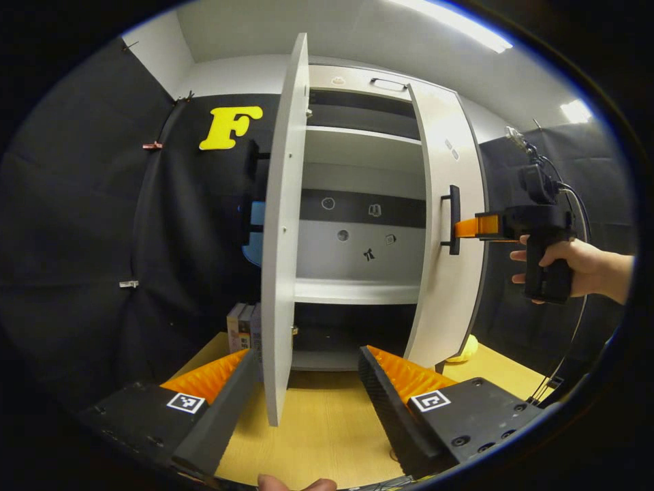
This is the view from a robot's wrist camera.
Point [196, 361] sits 53cm from the camera.
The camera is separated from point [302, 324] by 69cm.
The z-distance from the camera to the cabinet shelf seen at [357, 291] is 54cm.
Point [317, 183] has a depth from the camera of 73cm.
